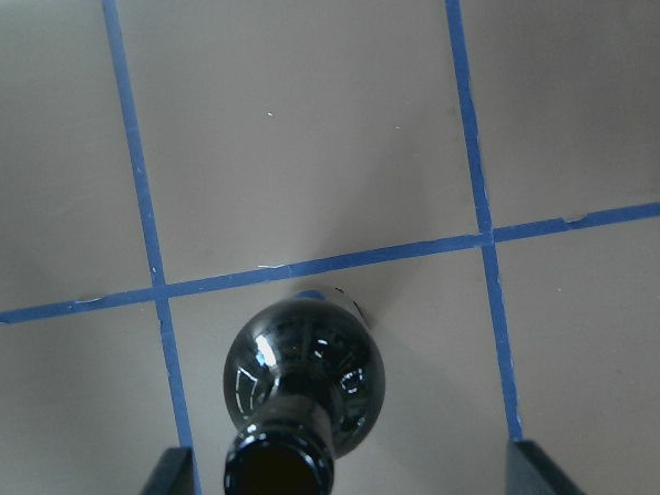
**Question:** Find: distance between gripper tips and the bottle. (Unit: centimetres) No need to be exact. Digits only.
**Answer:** 4

